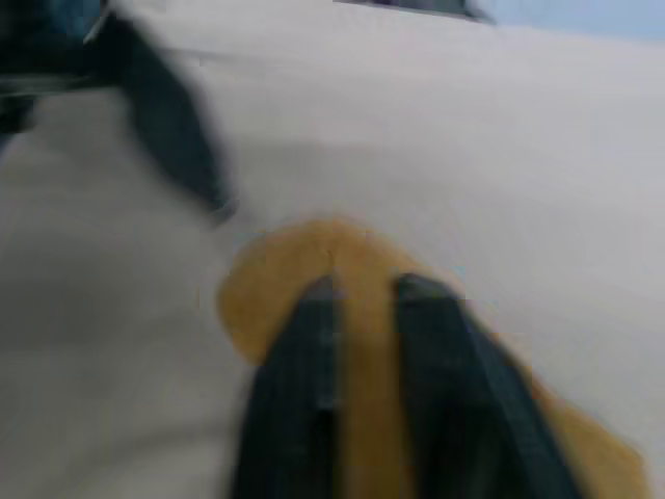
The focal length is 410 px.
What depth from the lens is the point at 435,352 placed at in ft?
0.221

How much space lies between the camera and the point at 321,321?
0.076m

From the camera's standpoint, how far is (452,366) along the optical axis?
2.55 inches

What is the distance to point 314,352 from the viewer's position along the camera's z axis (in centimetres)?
6.8
